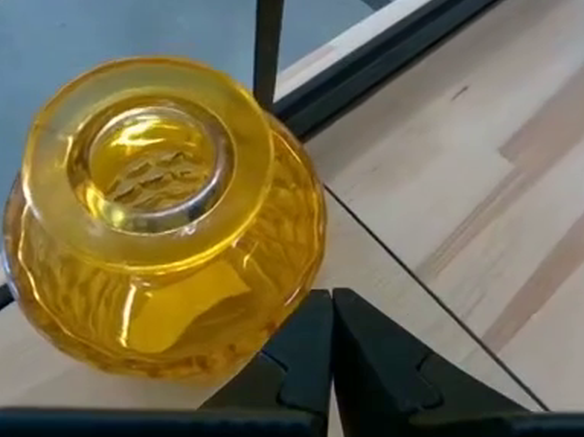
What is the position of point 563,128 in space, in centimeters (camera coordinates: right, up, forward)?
(15.6, 5.2, 28.3)

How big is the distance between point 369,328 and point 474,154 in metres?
0.214

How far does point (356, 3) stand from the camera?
1507 mm

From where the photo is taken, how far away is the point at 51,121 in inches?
3.59

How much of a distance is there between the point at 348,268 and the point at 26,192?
0.412 ft

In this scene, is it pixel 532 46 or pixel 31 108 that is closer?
pixel 532 46

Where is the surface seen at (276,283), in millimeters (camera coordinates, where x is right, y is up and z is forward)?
(-3, -14, 109)

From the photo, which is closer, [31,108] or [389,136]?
[389,136]

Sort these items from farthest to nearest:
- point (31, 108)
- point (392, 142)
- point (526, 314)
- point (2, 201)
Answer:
point (31, 108), point (2, 201), point (392, 142), point (526, 314)

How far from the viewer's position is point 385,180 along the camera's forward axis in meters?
0.260

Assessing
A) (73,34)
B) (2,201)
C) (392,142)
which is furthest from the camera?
(73,34)

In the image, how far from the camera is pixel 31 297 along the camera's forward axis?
103 mm

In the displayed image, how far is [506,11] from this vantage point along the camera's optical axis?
320mm

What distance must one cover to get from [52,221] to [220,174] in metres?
0.030

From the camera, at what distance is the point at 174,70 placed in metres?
0.097

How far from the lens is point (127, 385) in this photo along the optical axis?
0.164 meters

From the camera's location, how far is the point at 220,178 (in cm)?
9.0

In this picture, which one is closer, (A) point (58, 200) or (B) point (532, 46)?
(A) point (58, 200)

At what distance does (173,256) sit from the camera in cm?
8.5

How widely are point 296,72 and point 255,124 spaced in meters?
0.186

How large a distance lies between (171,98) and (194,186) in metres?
0.018

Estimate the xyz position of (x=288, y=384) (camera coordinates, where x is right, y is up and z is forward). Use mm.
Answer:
(0, -21, 63)

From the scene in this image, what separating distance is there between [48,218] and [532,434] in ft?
0.259
